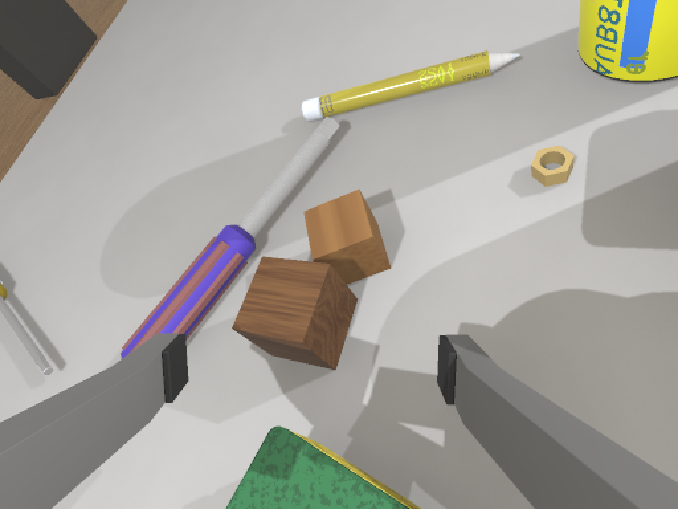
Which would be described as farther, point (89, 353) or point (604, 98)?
point (89, 353)

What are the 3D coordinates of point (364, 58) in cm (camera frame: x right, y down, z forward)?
(1.4, -10.9, 25.4)

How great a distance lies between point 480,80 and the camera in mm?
213

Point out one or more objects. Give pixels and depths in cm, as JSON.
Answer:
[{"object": "nut", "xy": [552, 158], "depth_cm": 17.3}, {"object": "block", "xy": [347, 237], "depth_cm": 16.4}, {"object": "screwdriver", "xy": [227, 252], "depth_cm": 19.5}, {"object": "pen", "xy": [405, 84], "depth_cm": 21.7}]

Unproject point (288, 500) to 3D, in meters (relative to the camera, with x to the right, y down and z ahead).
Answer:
(-0.013, 0.065, 0.119)

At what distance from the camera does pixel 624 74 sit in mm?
176

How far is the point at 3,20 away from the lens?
6.747ft

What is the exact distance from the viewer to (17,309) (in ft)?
0.84

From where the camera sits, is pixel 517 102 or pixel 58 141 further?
pixel 58 141

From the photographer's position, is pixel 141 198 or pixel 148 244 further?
pixel 141 198

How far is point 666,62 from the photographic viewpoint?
0.542 feet

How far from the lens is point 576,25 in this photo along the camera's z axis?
208 millimetres

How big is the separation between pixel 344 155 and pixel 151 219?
115mm

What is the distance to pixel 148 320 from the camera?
0.621 feet

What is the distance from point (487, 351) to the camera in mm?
149

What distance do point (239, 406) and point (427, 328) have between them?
77 mm

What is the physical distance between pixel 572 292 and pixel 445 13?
0.17 meters

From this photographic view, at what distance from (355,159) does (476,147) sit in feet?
0.18
